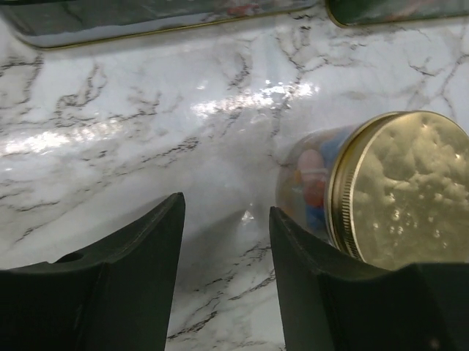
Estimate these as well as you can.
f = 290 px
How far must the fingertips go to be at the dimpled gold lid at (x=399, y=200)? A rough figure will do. 8cm
